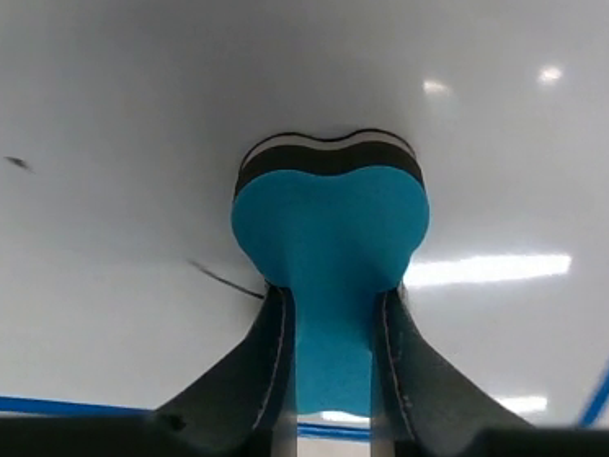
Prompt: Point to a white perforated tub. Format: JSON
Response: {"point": null}

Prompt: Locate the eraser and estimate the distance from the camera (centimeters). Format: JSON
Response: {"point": [330, 224], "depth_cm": 14.0}

